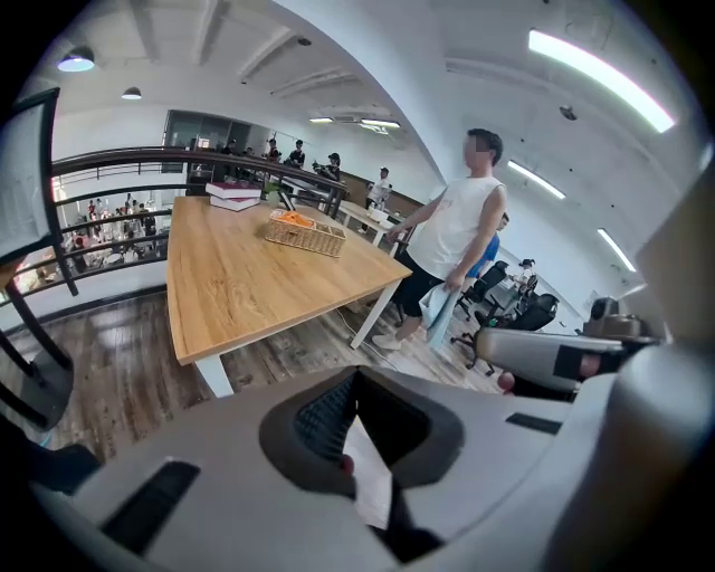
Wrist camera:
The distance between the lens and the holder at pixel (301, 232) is 59 cm.
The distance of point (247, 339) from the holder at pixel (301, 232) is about 43 cm.
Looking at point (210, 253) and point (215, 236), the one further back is point (215, 236).
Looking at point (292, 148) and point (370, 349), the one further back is point (292, 148).
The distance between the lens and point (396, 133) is 374 cm.
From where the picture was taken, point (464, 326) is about 234 cm away.
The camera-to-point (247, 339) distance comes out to 28 cm.
